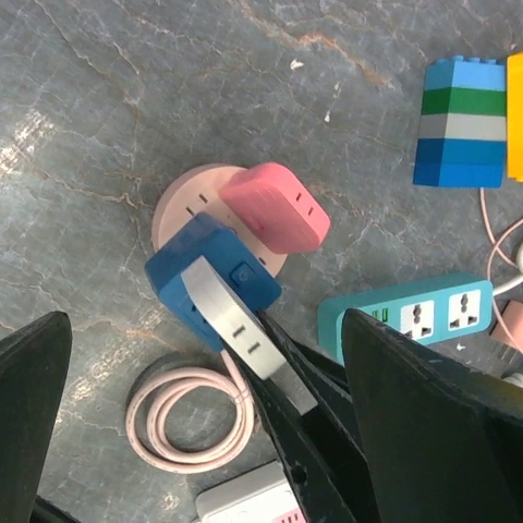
To group a napkin with the teal power strip, which side of the photo, right or left, should it be placed on? Answer: Right.
Which direction, right or left, do you sweep the teal power strip to get it closer to the gripper, as the camera sees it? Answer: Left.
